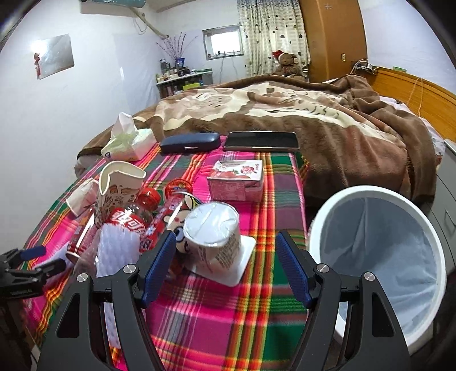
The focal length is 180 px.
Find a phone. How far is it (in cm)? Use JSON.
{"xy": [261, 141], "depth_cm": 35.3}
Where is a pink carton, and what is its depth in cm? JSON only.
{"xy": [236, 179], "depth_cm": 22.0}
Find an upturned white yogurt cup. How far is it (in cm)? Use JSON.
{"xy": [213, 236], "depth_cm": 13.2}
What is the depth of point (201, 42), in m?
1.95
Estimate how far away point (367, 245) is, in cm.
23.1
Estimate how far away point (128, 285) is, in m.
0.06
